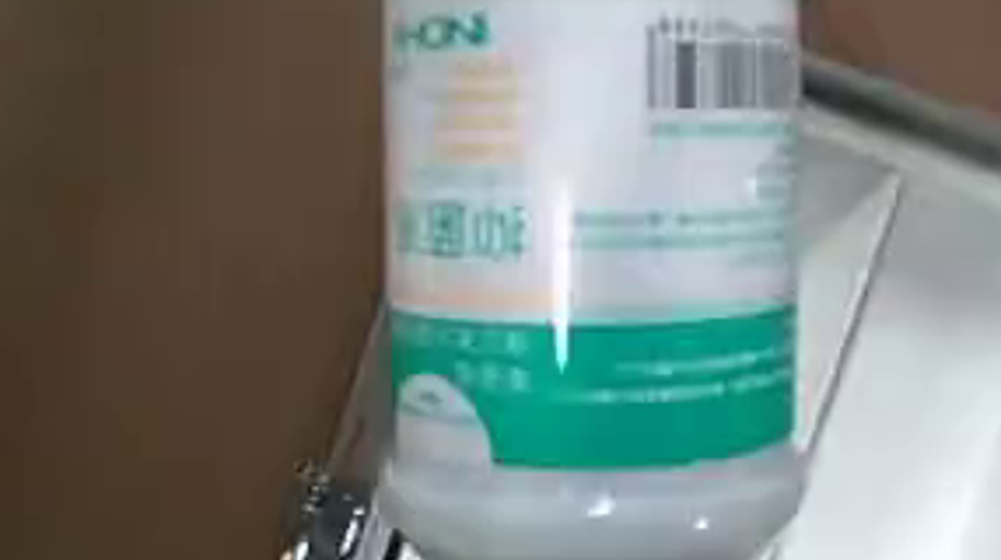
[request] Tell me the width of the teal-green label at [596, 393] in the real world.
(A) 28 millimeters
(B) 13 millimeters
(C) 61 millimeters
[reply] (B) 13 millimeters
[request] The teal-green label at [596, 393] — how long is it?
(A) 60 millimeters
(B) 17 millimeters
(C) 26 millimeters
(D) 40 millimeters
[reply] (D) 40 millimeters
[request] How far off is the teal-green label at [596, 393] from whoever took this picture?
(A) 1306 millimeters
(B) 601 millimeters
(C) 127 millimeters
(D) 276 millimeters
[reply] (C) 127 millimeters
